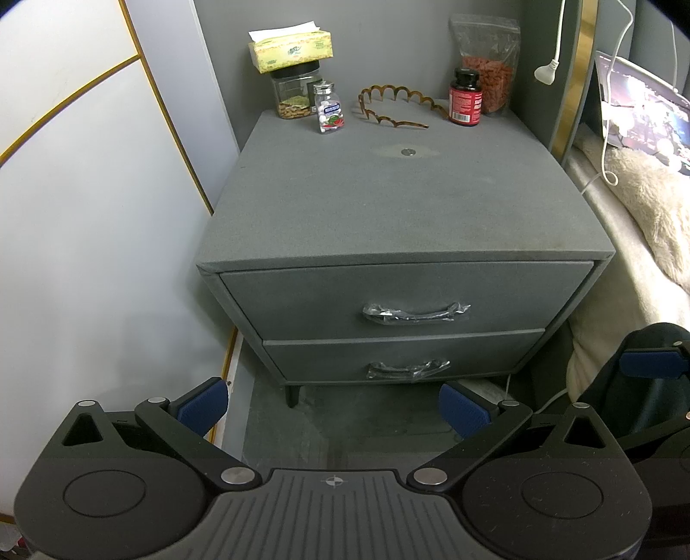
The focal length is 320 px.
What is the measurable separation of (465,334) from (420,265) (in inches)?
6.88

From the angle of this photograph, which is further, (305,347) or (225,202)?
(305,347)

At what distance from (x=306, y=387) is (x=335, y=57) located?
0.718 metres

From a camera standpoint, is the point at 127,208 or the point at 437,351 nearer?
the point at 127,208

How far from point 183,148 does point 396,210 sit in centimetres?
43.5

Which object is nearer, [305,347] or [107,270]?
[107,270]

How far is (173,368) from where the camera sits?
49.8cm

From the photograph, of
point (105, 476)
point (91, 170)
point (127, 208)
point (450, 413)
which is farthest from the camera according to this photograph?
point (127, 208)

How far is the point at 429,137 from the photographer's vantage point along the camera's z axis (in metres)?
0.425

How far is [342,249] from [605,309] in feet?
1.278

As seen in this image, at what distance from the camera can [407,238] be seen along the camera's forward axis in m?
0.311

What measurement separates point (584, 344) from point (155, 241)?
0.702m

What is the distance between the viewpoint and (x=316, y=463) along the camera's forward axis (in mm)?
626

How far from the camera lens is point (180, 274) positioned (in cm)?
52.4

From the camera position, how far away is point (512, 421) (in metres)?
0.076

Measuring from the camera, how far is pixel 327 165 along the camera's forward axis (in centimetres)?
39.9

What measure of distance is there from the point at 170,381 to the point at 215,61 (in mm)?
650

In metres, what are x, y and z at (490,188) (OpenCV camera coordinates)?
(0.181, -0.144, 0.344)

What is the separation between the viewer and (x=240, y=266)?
0.336 meters

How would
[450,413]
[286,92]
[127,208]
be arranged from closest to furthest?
[450,413] < [127,208] < [286,92]

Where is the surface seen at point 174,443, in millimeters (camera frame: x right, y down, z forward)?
(-42, 34, 68)

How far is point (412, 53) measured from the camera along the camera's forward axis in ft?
1.522

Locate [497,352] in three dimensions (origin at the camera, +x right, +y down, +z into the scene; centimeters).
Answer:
(26.0, 7.6, 48.9)
